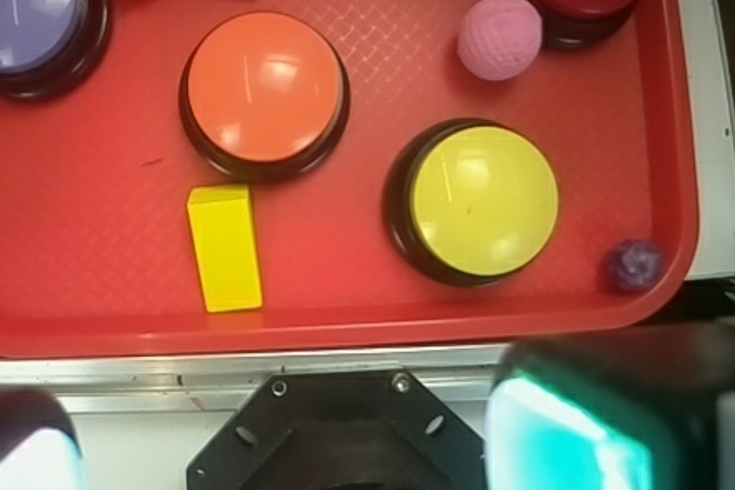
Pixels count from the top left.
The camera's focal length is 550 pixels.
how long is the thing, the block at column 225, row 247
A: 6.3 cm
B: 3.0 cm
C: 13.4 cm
A
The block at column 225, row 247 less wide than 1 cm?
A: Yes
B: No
B
